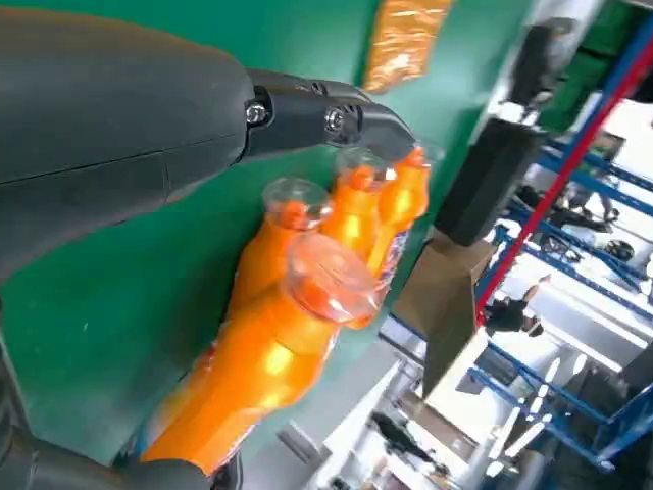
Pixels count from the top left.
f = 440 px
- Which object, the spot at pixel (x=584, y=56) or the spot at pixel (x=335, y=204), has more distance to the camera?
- The spot at pixel (x=584, y=56).
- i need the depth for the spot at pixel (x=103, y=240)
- Approximately 27.8 centimeters.
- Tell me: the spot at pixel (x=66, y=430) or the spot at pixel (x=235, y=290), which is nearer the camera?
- The spot at pixel (x=66, y=430).
